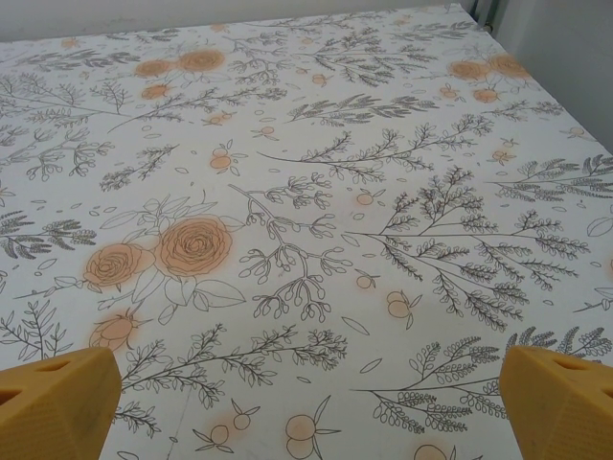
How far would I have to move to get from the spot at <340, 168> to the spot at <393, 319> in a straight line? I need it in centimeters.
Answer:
Approximately 10.3cm.
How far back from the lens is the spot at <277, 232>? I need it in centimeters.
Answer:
Close to 20.3cm.
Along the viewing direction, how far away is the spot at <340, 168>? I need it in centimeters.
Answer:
23.4cm or so.
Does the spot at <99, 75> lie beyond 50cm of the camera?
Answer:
No.
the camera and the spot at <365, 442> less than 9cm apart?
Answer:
No.
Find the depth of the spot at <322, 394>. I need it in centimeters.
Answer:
Roughly 15.0cm.
